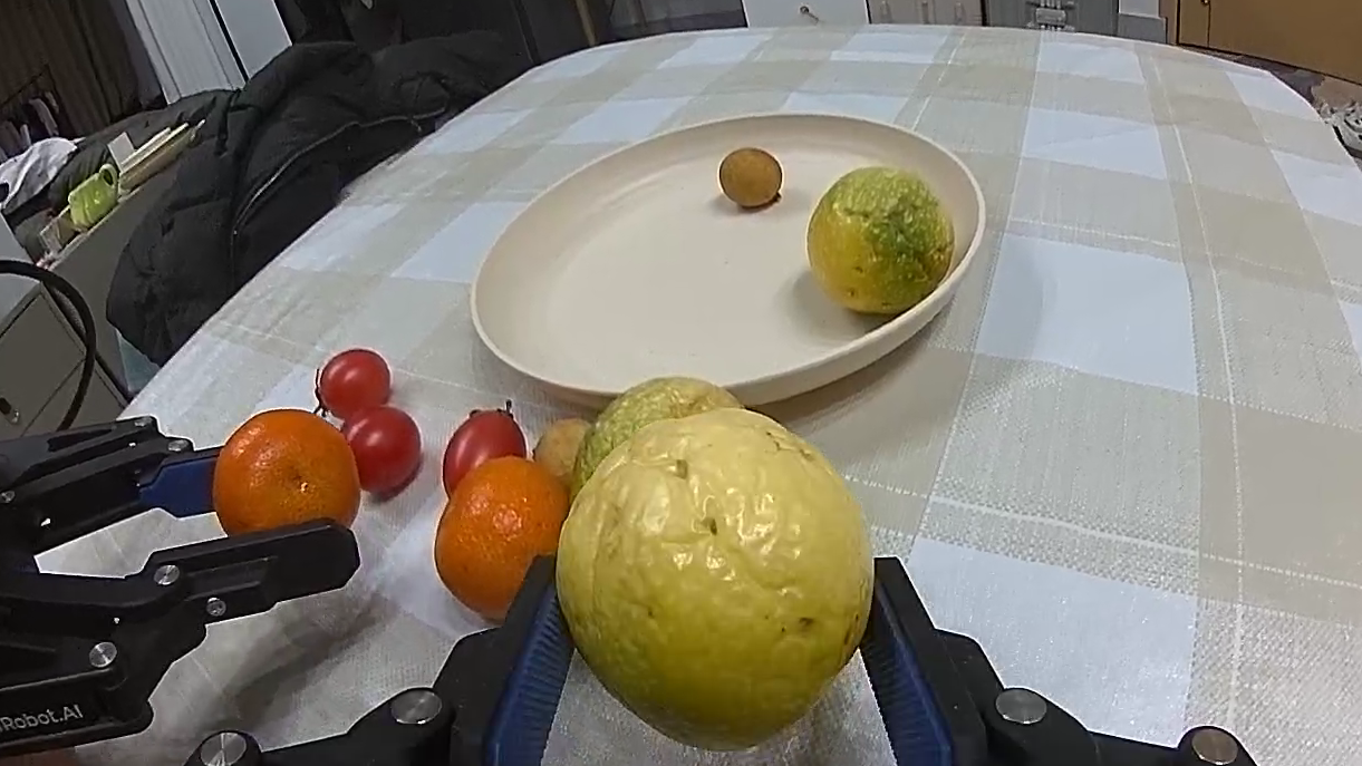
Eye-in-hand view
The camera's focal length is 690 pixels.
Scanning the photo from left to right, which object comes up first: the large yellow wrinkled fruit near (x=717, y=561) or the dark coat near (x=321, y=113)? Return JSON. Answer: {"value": "the dark coat"}
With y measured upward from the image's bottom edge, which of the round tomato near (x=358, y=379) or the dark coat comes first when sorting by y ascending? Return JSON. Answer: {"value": "the round tomato"}
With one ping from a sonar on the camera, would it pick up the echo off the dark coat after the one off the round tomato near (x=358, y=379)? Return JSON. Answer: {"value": "yes"}
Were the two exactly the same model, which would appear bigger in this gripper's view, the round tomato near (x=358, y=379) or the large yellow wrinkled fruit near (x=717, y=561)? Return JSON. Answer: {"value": "the large yellow wrinkled fruit"}
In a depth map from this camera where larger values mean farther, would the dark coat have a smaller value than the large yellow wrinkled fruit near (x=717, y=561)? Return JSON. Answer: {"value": "no"}
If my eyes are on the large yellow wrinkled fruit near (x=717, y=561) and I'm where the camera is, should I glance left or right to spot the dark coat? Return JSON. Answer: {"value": "left"}
